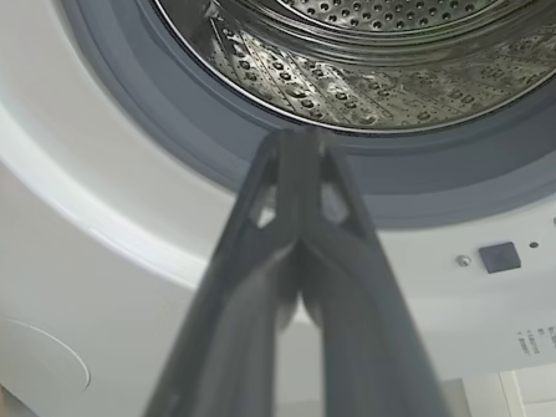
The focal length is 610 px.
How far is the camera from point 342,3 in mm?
714

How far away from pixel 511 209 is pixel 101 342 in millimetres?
329

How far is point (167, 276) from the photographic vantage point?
1.435 feet

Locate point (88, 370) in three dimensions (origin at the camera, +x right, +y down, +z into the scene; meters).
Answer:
(-0.157, 0.132, 0.541)

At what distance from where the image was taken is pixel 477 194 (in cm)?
36.5

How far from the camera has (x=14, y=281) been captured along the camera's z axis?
47.2 centimetres

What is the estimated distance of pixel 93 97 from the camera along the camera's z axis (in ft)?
1.209

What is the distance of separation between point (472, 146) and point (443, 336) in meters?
0.133

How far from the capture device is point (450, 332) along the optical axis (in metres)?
0.427

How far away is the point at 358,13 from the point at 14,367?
518mm

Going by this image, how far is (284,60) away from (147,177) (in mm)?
358

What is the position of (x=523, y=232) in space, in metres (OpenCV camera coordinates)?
(0.153, 0.015, 0.384)

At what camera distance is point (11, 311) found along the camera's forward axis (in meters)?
0.502

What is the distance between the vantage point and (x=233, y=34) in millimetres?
709

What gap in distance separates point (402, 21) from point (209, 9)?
23.4 centimetres

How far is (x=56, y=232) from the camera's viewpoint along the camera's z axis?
424 mm

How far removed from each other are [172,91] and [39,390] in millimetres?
344

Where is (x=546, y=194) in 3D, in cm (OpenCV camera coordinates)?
(15.9, -0.8, 36.0)
